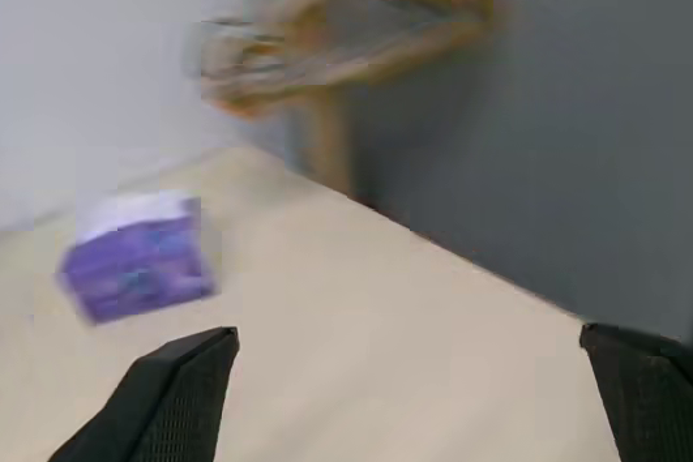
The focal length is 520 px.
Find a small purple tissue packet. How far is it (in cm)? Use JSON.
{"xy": [137, 260], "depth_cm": 43.9}
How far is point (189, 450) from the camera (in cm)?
7.8
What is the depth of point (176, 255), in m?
0.44
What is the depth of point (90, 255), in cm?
44.5
